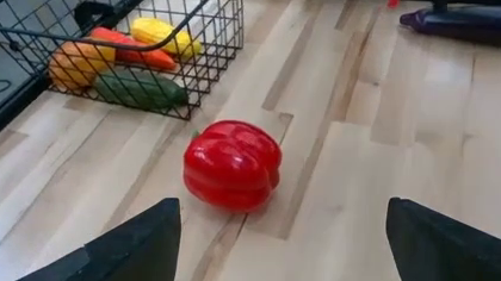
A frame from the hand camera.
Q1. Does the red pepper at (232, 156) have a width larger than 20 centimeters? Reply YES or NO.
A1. NO.

